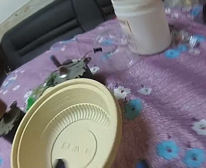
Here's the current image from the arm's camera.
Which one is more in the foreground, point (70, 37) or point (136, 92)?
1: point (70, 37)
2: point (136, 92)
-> 2
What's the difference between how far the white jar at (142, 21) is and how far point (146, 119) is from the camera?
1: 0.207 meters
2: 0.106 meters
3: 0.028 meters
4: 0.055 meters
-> 4
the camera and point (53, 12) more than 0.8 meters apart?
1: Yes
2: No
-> 1
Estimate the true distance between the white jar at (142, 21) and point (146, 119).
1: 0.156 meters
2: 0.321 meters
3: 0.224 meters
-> 1
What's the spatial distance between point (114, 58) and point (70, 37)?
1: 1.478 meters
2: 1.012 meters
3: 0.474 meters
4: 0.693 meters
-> 2
